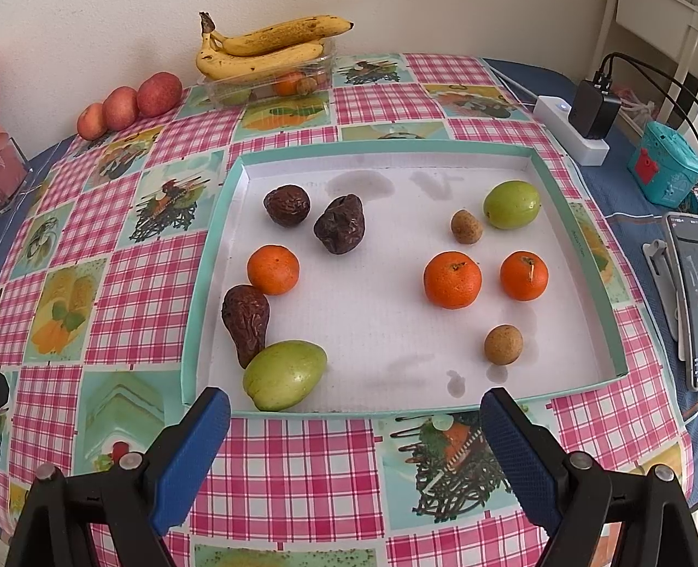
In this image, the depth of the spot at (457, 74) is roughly 42.4 centimetres.
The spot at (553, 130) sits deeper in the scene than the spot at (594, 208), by 6.3 centimetres.
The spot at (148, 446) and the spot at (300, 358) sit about 13.6 centimetres from each other.
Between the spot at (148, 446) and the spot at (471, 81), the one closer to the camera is the spot at (148, 446).
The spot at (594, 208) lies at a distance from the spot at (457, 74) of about 29.9 centimetres.
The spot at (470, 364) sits 20.5 centimetres from the camera.
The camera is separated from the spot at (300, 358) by 18.4 centimetres.
